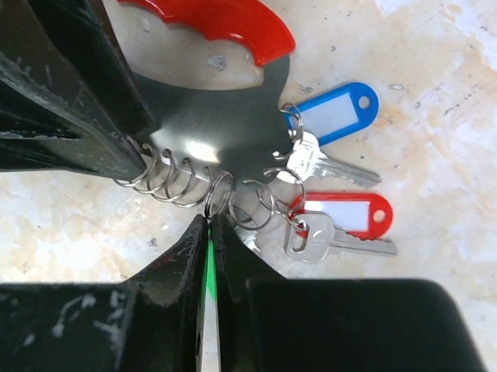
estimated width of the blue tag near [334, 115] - 22 millimetres
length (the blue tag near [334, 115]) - 36 millimetres
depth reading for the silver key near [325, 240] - 160 millimetres
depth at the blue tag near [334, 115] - 157 millimetres
